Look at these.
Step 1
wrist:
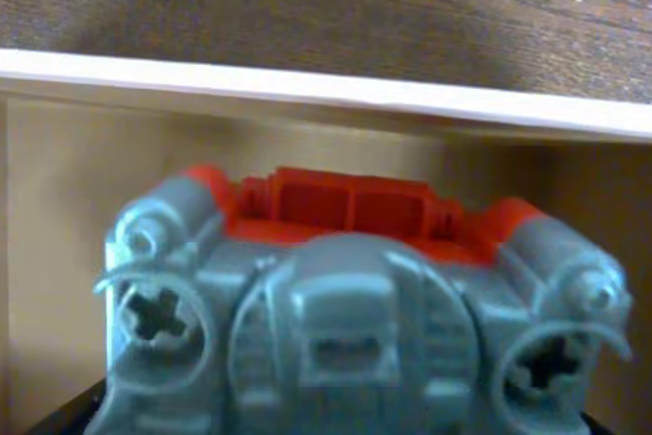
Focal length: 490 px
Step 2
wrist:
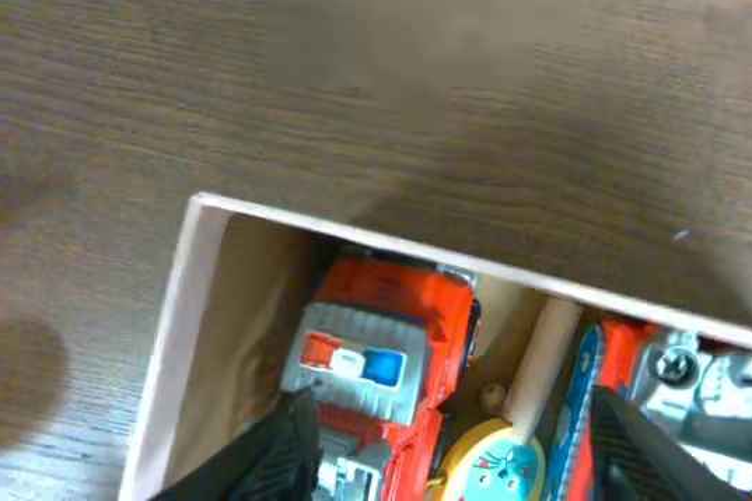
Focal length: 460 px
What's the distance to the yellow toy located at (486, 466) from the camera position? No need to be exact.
17 centimetres from the camera.
